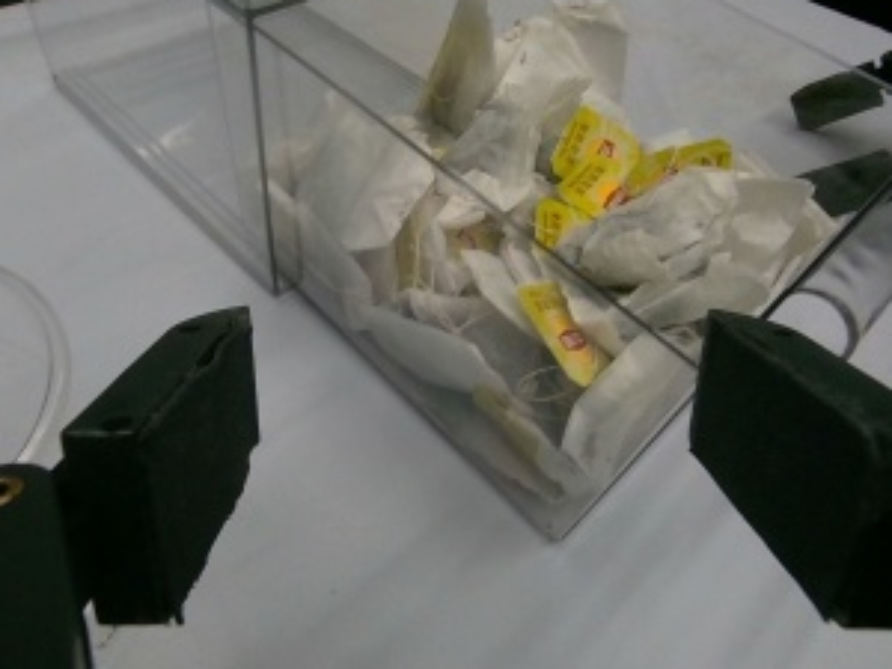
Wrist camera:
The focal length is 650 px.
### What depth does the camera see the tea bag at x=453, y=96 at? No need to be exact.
About 24 centimeters

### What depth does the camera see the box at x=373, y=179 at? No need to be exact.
About 20 centimeters

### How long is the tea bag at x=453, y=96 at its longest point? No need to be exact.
About 4 centimeters

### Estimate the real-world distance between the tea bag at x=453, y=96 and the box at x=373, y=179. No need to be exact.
About 7 centimeters

